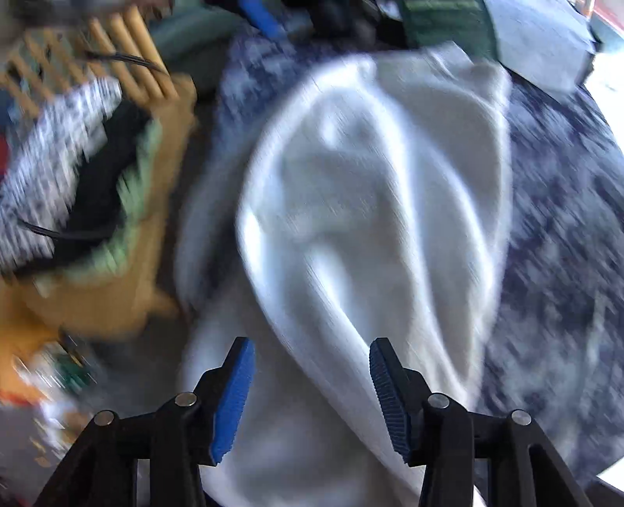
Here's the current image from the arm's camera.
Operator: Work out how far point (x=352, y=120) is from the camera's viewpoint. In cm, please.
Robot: 25.0
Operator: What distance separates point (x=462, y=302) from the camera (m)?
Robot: 0.203
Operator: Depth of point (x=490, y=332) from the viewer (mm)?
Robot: 219
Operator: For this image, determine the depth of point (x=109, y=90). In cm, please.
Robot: 27.2
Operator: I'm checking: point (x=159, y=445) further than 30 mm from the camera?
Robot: yes
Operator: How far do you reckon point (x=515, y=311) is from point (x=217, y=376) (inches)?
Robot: 10.0
